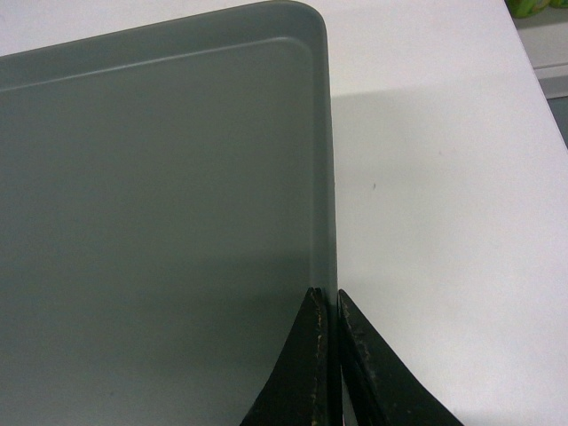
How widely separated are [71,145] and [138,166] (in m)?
0.045

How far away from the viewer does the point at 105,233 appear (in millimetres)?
142

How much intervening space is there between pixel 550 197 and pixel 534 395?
113 mm

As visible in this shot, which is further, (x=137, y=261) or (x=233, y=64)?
(x=233, y=64)

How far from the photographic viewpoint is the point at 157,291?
124 millimetres

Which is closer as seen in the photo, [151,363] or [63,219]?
[151,363]

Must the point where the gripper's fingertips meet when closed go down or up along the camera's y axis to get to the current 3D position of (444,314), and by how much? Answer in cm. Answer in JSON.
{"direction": "down", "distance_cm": 3.0}

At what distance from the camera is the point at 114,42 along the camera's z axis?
7.16 inches

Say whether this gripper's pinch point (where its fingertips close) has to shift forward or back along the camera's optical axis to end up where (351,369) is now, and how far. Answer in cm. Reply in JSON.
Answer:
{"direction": "back", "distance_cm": 2.3}

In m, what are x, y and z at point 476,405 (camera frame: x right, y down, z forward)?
(0.092, 0.093, 0.175)

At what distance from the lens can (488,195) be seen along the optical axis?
21.9 centimetres

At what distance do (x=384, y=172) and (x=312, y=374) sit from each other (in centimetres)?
19.1

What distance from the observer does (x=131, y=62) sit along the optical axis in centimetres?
18.9

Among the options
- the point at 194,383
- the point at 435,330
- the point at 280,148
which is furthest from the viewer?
the point at 435,330

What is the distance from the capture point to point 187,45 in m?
0.180

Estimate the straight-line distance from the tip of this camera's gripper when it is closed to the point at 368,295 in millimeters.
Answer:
114

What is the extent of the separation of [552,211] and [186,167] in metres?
0.208

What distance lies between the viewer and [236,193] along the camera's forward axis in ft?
0.451

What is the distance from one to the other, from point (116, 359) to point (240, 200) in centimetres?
6.9

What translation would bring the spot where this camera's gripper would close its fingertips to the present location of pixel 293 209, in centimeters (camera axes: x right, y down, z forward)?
(-0.8, -2.6, 2.7)

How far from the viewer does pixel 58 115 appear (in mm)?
185

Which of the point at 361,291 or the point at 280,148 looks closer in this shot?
the point at 280,148

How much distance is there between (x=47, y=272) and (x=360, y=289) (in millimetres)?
156

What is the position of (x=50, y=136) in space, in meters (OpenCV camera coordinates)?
(-0.122, -0.042, 0.178)

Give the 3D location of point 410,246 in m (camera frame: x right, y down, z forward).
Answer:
(0.073, 0.017, 0.215)

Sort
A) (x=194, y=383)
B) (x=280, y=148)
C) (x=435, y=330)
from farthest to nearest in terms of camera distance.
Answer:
(x=435, y=330) > (x=280, y=148) > (x=194, y=383)

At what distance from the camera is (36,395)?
115 mm
